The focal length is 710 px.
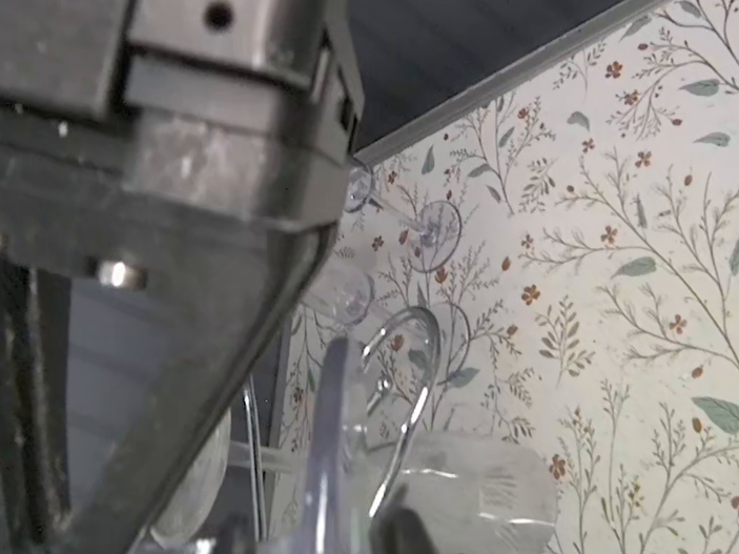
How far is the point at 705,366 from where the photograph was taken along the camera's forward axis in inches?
19.39

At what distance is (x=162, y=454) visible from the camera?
0.111 meters

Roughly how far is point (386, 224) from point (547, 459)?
304 millimetres

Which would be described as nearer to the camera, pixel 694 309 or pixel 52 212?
pixel 52 212

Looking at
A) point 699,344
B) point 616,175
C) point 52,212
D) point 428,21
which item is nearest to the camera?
point 52,212

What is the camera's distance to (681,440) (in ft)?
1.611

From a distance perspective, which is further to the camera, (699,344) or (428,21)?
(428,21)

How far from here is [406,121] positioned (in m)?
0.884

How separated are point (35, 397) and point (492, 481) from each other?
1.619ft

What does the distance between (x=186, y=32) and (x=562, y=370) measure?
52.3 cm

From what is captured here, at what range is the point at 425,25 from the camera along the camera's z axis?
73.5 cm

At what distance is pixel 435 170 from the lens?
0.744 m

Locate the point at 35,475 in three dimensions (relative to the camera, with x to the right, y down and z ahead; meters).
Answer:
(-0.059, 0.032, 0.127)

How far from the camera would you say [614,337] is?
546mm

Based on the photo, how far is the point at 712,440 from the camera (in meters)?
0.478

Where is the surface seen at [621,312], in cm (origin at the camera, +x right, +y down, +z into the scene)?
(18.3, 2.0, 54.6)

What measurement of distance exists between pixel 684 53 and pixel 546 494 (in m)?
0.337

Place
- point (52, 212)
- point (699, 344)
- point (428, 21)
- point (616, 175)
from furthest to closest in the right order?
point (428, 21), point (616, 175), point (699, 344), point (52, 212)

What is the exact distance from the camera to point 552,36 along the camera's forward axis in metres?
0.741

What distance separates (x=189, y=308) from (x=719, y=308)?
1.547ft

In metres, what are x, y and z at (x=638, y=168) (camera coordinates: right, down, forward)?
(0.212, -0.084, 0.572)

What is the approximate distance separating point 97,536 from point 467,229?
59.1 cm
